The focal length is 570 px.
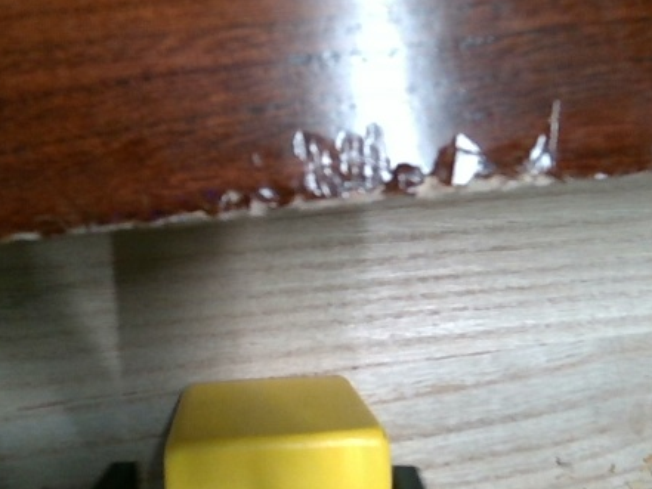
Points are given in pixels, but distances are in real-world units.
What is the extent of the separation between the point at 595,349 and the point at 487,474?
0.175 ft

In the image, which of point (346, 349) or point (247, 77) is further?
point (346, 349)

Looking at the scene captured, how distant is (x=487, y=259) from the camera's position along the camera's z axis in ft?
0.585

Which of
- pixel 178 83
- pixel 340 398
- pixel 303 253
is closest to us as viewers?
pixel 178 83

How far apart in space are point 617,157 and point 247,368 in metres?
0.114

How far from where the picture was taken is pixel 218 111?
0.081m

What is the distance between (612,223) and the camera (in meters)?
0.185

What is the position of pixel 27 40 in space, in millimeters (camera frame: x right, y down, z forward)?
(-40, -27, 76)

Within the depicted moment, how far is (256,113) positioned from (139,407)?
0.372 feet

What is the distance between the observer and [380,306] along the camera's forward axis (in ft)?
0.568

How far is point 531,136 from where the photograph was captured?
0.288 ft

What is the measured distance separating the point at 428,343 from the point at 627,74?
0.340ft

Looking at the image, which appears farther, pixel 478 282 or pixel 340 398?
pixel 478 282

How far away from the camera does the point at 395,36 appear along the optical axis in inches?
3.33

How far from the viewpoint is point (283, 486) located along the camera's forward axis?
0.119 meters

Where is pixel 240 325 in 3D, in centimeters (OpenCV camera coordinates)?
(-2.5, 2.4, 16.7)

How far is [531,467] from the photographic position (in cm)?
18.2

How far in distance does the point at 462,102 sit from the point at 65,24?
5.6 centimetres

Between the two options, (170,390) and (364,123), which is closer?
(364,123)

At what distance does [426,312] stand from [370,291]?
19 mm

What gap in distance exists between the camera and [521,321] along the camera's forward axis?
0.181 m

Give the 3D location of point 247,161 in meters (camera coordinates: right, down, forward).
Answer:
(-0.011, -0.012, 0.081)

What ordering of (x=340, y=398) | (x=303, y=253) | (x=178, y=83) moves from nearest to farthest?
(x=178, y=83), (x=340, y=398), (x=303, y=253)
